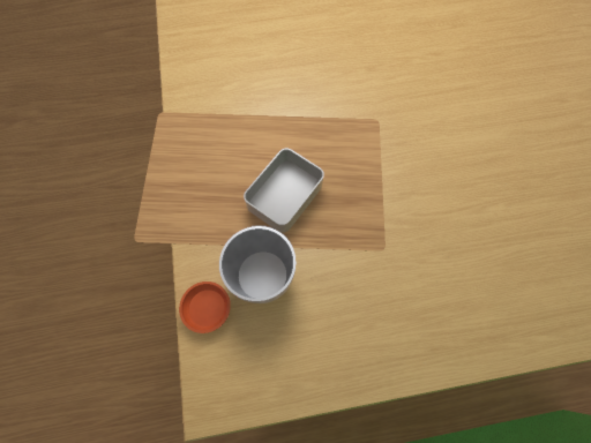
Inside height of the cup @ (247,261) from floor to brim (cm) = 7
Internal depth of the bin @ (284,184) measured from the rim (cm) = 3
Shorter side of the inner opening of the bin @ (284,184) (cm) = 7
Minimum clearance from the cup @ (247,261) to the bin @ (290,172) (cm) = 2
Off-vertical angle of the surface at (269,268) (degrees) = 90
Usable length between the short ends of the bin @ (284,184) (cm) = 9
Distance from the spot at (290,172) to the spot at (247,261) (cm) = 14
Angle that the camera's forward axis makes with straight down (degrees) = 20
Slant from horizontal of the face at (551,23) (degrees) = 0
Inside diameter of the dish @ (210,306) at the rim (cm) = 6
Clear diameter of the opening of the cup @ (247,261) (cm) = 8
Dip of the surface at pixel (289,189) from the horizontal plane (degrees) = 0
